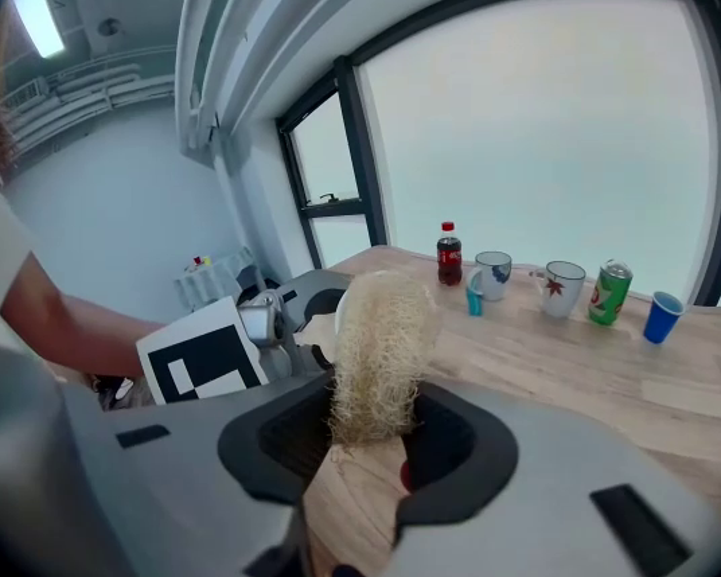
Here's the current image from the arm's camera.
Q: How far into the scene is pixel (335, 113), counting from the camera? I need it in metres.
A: The camera is separated from pixel (335, 113) by 1.004 metres.
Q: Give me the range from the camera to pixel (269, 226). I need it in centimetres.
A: Looking through the camera, pixel (269, 226) is about 176.3 centimetres away.
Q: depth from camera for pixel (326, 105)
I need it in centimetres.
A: The z-distance from the camera to pixel (326, 105) is 101.2 centimetres.
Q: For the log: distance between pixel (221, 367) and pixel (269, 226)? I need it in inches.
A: As the crow flies, pixel (221, 367) to pixel (269, 226) is 76.3 inches.
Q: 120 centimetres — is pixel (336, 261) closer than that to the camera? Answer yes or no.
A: No
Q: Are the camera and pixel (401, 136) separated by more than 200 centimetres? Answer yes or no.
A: No
